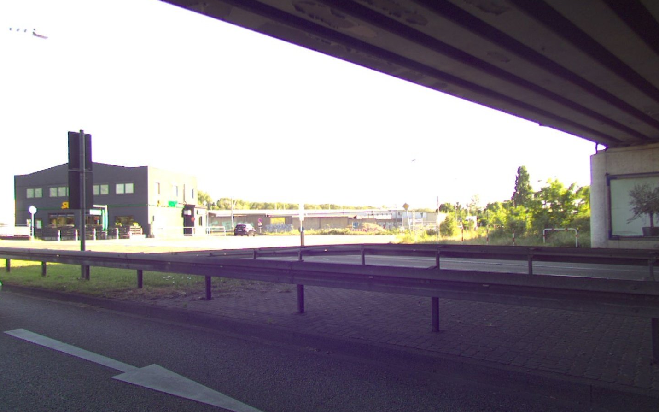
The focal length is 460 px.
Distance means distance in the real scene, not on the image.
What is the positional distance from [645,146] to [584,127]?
3.50 metres

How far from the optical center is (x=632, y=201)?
2166 centimetres

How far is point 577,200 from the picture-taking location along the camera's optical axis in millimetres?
51356

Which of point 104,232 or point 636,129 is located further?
point 104,232

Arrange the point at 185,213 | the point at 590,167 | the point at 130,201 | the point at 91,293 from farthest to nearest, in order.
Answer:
the point at 185,213 > the point at 130,201 > the point at 590,167 > the point at 91,293

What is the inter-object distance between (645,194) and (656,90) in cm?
652

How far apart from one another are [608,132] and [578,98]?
6.73 meters

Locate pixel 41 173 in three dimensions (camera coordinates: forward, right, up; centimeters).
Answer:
(4935, -3251, 356)

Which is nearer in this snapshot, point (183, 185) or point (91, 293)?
point (91, 293)

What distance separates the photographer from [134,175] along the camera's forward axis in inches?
1834

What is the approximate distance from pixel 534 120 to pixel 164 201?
4108cm

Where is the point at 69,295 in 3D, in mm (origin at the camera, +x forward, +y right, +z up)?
(8506, -5041, -1678)

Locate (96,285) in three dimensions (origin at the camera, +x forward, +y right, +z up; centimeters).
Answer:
(917, -485, -161)

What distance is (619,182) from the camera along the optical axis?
22.0 meters

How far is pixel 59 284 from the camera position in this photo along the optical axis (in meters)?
9.54

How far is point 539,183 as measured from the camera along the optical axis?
5381cm

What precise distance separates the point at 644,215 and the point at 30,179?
5574cm

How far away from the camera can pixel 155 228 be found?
153 feet

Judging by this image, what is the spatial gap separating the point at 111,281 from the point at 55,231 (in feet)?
139

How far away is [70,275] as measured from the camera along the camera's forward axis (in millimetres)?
11654

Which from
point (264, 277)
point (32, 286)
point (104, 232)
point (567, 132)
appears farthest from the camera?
point (104, 232)

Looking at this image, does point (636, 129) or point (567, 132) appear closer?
point (567, 132)

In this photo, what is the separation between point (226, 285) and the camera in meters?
9.40
